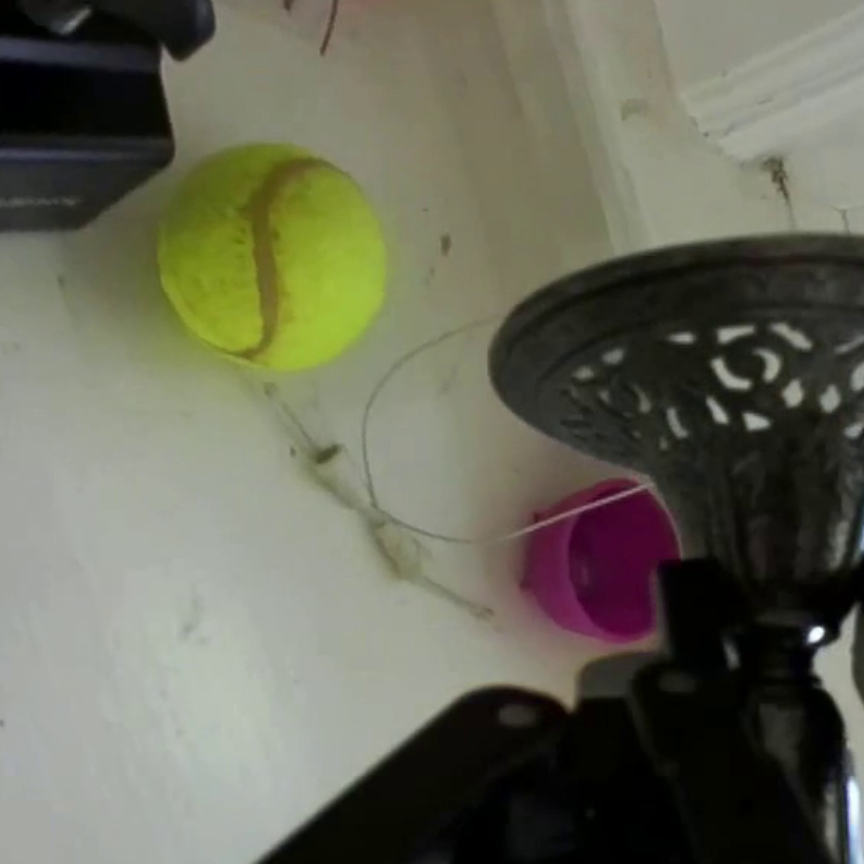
Input: Which of the tennis ball or the black clamp would a right-to-left scan of the image pass over first?
Output: the tennis ball
Input: Answer true or false: the black clamp is to the right of the magenta cup.
Output: false
Input: A time-of-flight sensor at the camera times light round trips. Which gives the shorter round trip: the magenta cup or the black clamp?
Output: the black clamp
Input: First claim: the black clamp is not nearer the camera than the magenta cup. Second claim: the magenta cup is not nearer the camera than the black clamp. Which is mistaken, the first claim or the second claim?
Output: the first claim
Input: Suppose a hand passes sideways just in front of the lens, blocking the tennis ball earlier than the magenta cup. From which side, left or right, did it enter?
Output: left
Input: Trimming the picture strip by strip from its bottom, does the tennis ball survive longer than the magenta cup?
Output: yes
